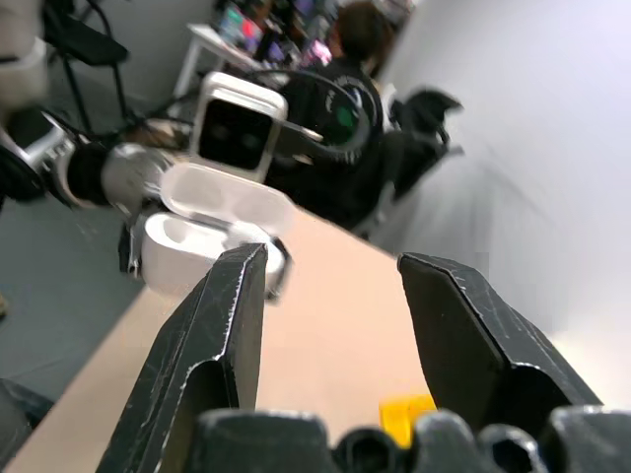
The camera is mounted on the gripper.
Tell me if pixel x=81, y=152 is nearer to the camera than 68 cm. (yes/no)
Yes.
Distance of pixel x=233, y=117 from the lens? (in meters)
0.216
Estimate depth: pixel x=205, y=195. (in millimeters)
197
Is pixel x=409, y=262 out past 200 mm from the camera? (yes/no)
No.
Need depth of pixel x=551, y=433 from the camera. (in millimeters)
53
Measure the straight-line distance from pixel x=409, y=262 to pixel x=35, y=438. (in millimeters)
288
